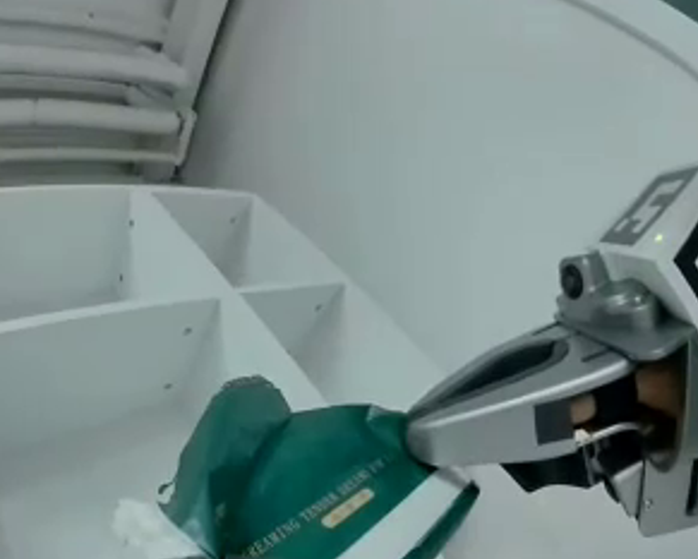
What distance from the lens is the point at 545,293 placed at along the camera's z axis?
2.814 ft

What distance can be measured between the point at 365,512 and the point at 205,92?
1636 mm

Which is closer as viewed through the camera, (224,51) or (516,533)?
(516,533)

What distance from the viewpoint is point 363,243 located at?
1.09 meters

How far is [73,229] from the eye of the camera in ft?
1.71

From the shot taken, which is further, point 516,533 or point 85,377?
point 516,533

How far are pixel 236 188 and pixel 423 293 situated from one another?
2.565 feet

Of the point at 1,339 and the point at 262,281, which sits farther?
the point at 262,281

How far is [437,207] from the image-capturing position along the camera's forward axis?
0.98 m

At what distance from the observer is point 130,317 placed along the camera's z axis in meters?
0.36

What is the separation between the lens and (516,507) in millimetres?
536

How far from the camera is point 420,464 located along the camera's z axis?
164mm

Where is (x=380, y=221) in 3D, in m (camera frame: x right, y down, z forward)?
(0.086, -0.158, 1.064)

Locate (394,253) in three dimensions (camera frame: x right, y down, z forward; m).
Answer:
(0.123, -0.072, 1.046)

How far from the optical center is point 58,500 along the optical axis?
0.30 m

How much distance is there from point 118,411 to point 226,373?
187 mm

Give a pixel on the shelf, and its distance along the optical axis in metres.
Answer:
(51, 377), 0.304 metres

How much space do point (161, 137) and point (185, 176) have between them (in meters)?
0.29
